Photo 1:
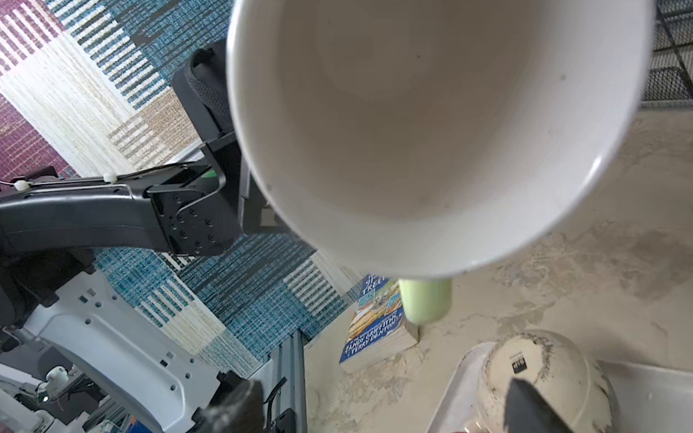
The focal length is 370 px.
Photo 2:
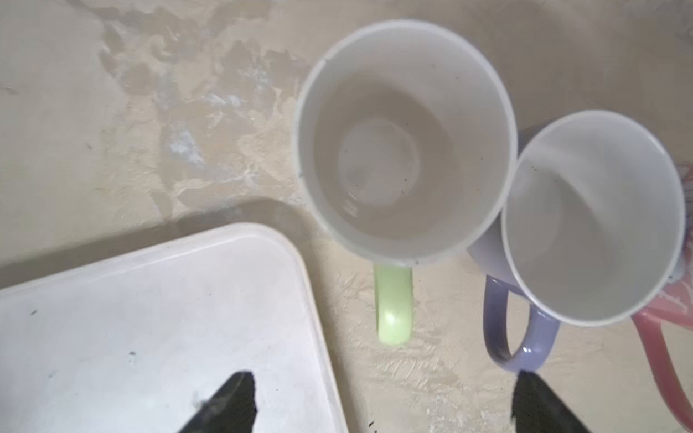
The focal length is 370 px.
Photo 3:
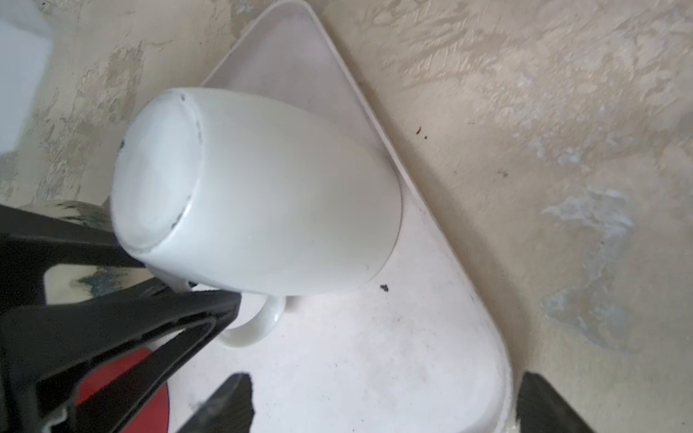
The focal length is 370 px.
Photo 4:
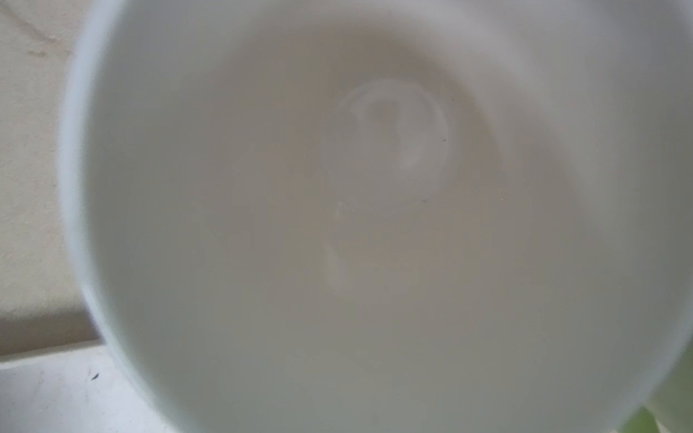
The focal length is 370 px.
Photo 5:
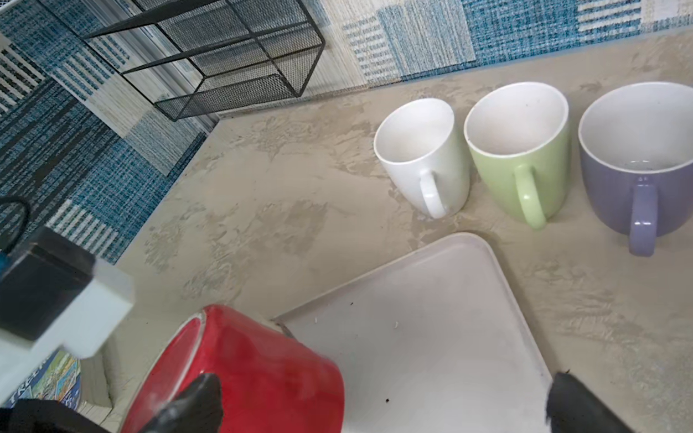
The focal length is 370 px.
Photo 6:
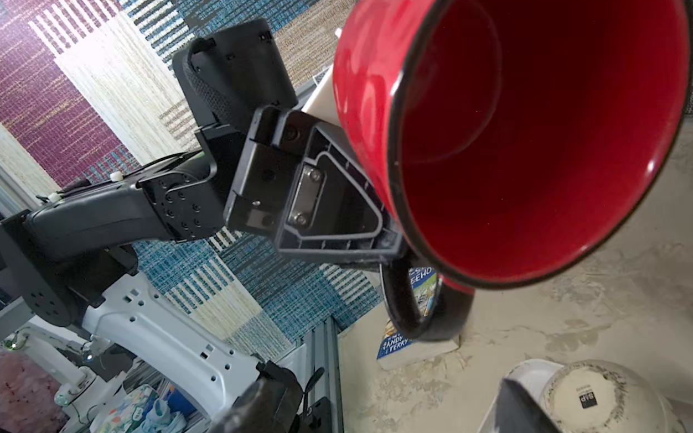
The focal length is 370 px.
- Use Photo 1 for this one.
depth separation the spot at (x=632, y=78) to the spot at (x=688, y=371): 8.3 inches
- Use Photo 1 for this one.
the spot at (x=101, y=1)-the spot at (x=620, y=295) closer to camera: the spot at (x=620, y=295)
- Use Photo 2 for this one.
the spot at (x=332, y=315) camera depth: 9.4 inches
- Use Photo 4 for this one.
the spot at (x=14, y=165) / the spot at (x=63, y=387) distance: 3.3 inches
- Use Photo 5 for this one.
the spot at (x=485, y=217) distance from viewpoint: 14.7 inches
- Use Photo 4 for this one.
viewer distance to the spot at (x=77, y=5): 5.8 inches
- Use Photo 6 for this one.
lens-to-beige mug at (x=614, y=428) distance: 9.5 inches
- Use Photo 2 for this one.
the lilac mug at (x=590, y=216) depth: 8.1 inches
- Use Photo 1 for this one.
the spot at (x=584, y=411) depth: 9.6 inches
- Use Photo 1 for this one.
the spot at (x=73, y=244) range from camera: 14.2 inches
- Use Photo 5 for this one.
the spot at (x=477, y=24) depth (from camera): 19.7 inches
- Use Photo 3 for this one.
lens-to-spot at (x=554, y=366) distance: 5.7 inches
